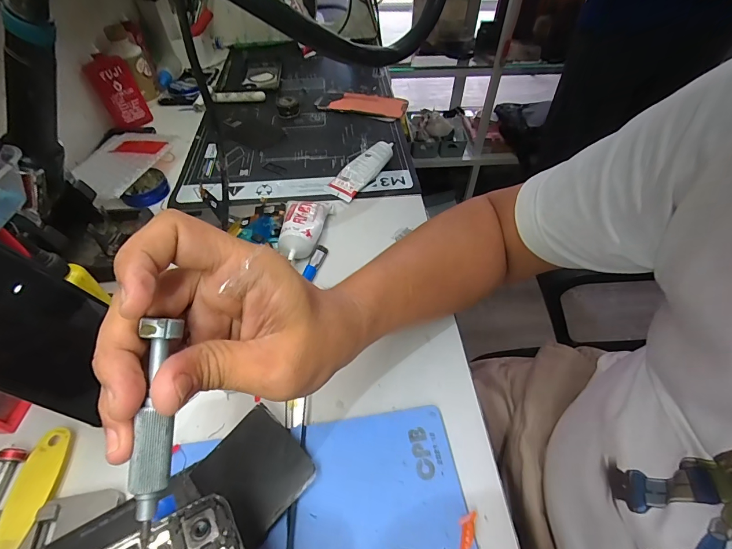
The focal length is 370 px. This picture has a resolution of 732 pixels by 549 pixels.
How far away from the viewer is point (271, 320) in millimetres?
183

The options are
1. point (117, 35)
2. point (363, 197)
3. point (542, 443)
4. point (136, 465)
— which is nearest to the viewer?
point (136, 465)

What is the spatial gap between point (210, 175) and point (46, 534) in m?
0.43

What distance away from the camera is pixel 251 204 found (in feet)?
1.59

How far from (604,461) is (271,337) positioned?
302 millimetres

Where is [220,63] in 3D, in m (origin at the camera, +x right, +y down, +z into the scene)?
(-0.307, -0.444, 0.772)

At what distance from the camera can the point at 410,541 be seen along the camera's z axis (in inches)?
9.76

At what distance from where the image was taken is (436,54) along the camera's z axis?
129.3cm

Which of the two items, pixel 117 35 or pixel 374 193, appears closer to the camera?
pixel 374 193

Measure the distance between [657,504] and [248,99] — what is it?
0.76 meters

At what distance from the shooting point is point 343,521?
25.4 cm

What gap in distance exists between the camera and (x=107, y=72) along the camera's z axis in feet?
1.84

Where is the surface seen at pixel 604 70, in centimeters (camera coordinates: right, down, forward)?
(70.9, -60.6, 108.6)

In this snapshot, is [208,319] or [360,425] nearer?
[208,319]

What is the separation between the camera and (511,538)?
26.5 centimetres

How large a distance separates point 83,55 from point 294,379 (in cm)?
65.1

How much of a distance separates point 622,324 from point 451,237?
1003mm

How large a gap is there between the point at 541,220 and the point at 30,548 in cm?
43.7

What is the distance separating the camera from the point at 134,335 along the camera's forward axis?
0.521ft

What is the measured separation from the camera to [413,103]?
7.821 ft

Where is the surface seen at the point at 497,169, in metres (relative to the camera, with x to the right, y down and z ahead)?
(0.523, -0.417, 1.459)

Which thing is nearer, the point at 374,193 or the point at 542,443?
the point at 542,443

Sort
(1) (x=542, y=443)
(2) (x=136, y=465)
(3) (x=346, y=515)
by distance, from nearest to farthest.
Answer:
(2) (x=136, y=465) < (3) (x=346, y=515) < (1) (x=542, y=443)
